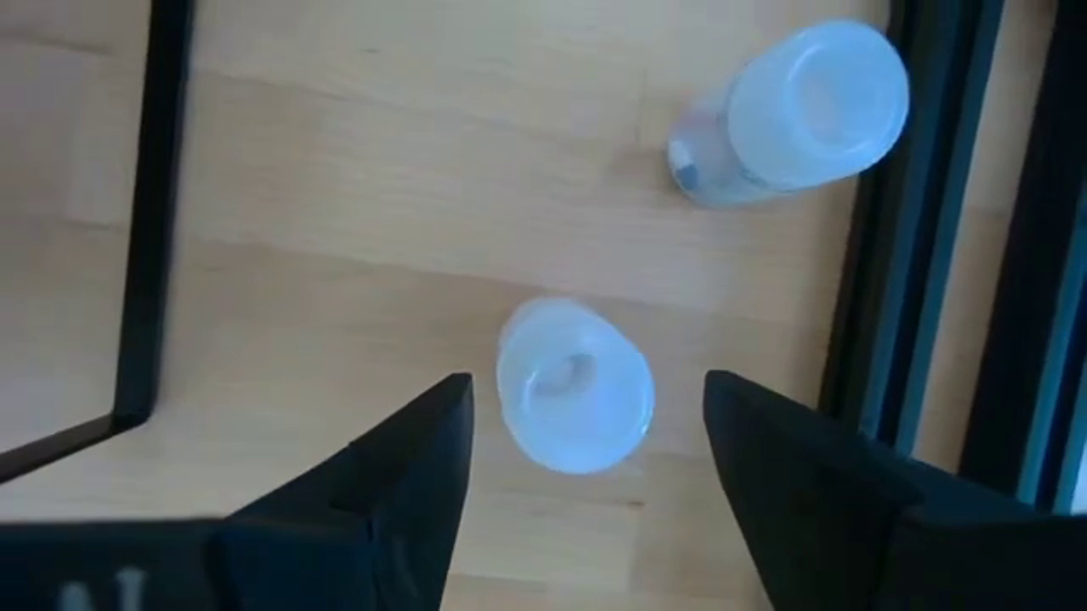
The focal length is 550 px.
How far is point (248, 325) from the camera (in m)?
0.17
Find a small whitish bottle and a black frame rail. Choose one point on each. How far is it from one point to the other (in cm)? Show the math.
Small whitish bottle: pixel (574, 382), depth ≈ 11.8 cm
Black frame rail: pixel (921, 221), depth ≈ 16.5 cm
Difference in the image plane ≈ 11.6 cm
Depth difference = 16.5 − 11.8 = 4.7 cm
Straight-line distance = √(difference in the image plane² + depth difference²) = √(11.6² + 4.7²) = 12.5 cm
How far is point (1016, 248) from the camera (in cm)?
18.3
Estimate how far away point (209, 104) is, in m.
0.16
